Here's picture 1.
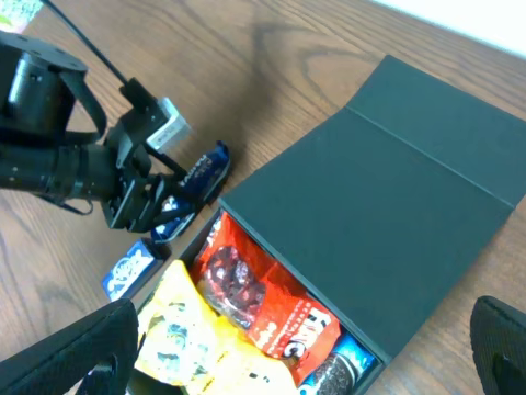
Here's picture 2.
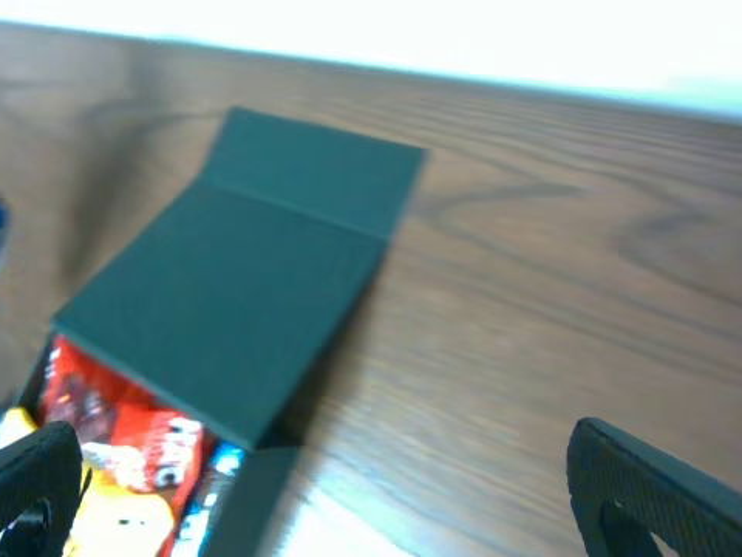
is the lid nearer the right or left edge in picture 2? left
